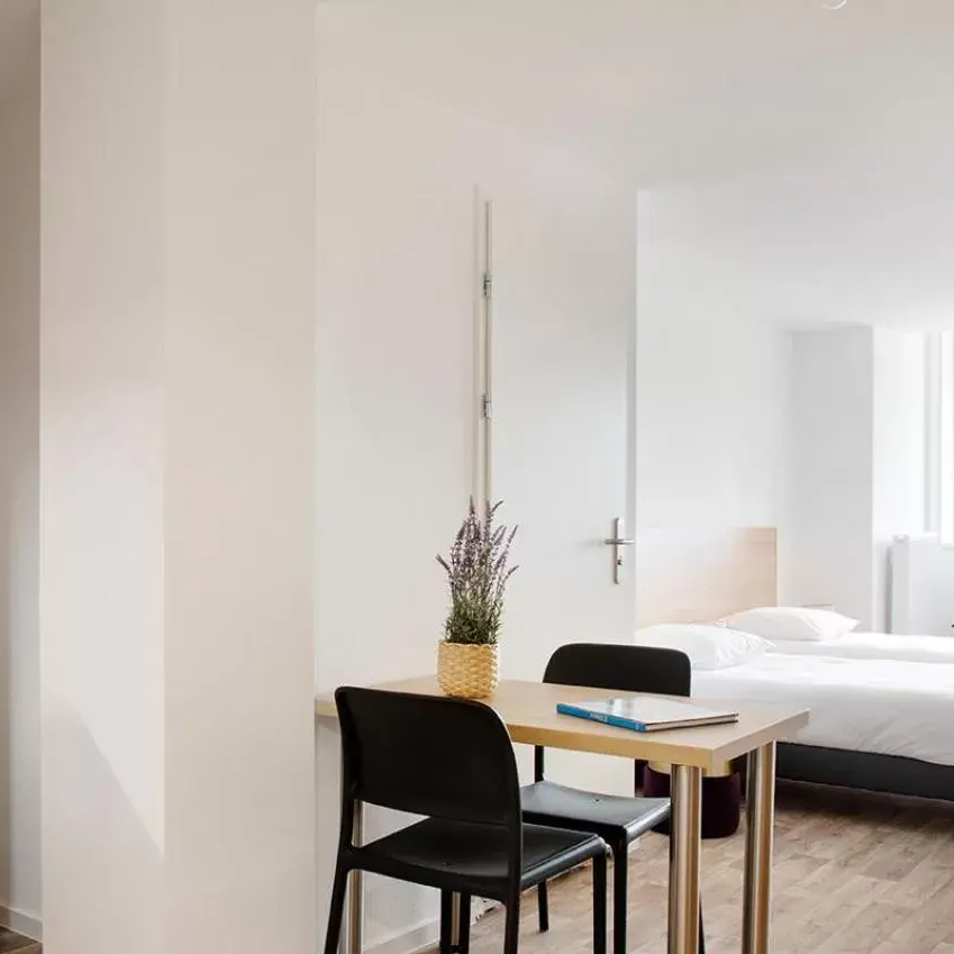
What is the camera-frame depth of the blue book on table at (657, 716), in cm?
244.3
